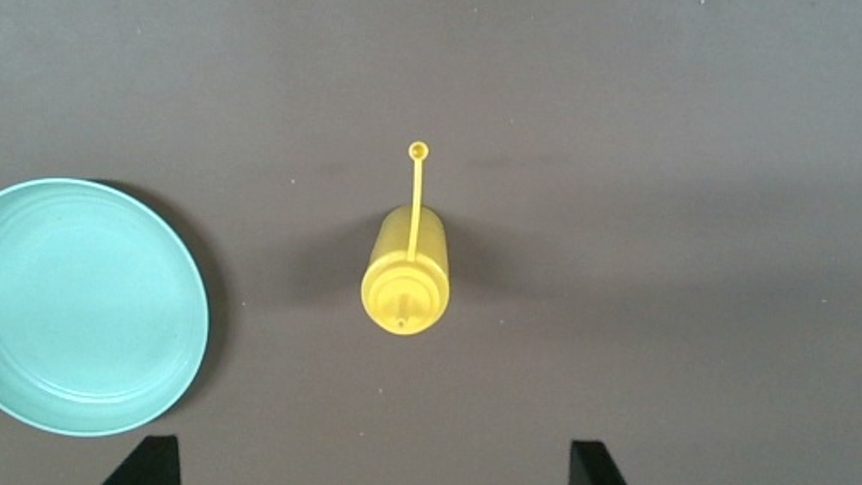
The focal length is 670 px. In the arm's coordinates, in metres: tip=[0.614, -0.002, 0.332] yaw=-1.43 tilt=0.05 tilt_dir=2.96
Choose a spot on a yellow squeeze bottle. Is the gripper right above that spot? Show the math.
Yellow squeeze bottle: at (407, 280)
Where the gripper would land: (405, 271)
Error right in the picture ≈ 0.000 m
Error up in the picture ≈ -0.005 m
Picture right, in the arm's axes = (cos(yaw), sin(yaw)) = (cos(-1.43), sin(-1.43)) = (0.140, -0.990)
Picture up, in the arm's axes = (-sin(yaw), cos(yaw)) = (0.990, 0.140)
Move = error right · picture right + error up · picture up = 0.000 · (0.140, -0.990) + (-0.005) · (0.990, 0.140) = (-0.005, -0.001) m
New position = tip + move = (0.614, -0.002) + (-0.005, -0.001) = (0.609, -0.003) m
Length of the move = √((-0.005)² + (-0.001)²) = 0.005 m
Lined up (within 0.02 m)? 0.005 < 0.02, so yes
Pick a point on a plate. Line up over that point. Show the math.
Plate: at (71, 297)
Where the gripper would land: (405, 271)
Error right in the picture ≈ -0.259 m
Error up in the picture ≈ -0.056 m
Picture right, in the arm's axes = (cos(yaw), sin(yaw)) = (cos(-1.43), sin(-1.43)) = (0.140, -0.990)
Picture up, in the arm's axes = (-sin(yaw), cos(yaw)) = (0.990, 0.140)
Move = error right · picture right + error up · picture up = -0.259 · (0.140, -0.990) + (-0.056) · (0.990, 0.140) = (-0.092, 0.249) m
New position = tip + move = (0.614, -0.002) + (-0.092, 0.249) = (0.522, 0.247) m
Length of the move = √((-0.092)² + 0.249²) = 0.265 m
Lined up before moving (within 0.02 m)? 0.265 ≥ 0.02, so no
